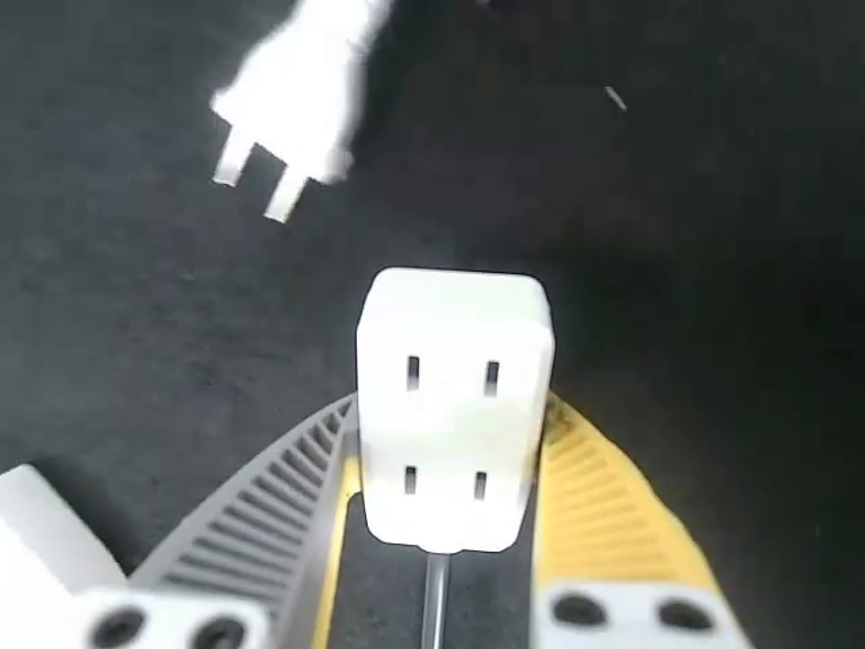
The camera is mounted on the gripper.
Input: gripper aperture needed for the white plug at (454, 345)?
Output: The width of the white plug at (454, 345) is 2.9 centimetres.
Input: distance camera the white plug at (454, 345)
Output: The white plug at (454, 345) has a depth from the camera of 9.1 centimetres.
